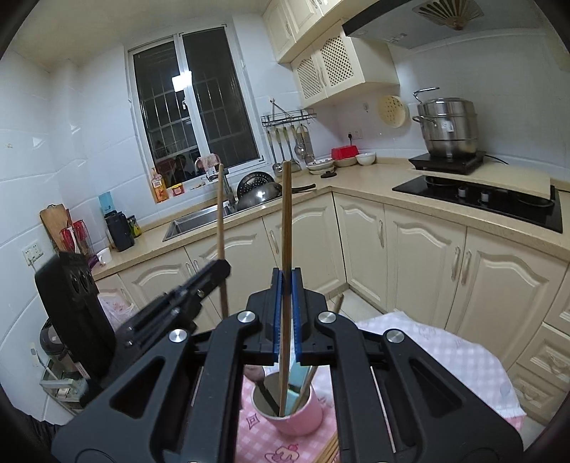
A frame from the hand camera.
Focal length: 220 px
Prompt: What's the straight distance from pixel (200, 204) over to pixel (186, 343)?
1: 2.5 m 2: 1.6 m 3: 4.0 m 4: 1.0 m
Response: 2

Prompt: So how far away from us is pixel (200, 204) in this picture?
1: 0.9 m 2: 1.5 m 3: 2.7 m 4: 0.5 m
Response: 2

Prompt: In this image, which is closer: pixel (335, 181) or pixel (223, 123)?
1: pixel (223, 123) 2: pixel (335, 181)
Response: 2

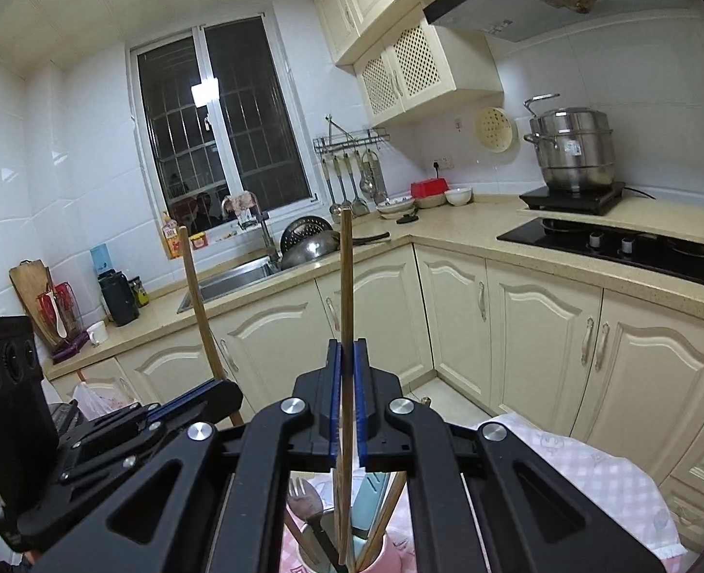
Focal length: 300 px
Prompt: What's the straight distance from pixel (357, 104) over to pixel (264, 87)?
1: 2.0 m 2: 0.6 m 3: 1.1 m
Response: 2

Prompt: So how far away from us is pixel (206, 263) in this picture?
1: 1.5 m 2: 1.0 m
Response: 1

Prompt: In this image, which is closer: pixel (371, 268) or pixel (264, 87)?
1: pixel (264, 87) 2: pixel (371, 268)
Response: 2

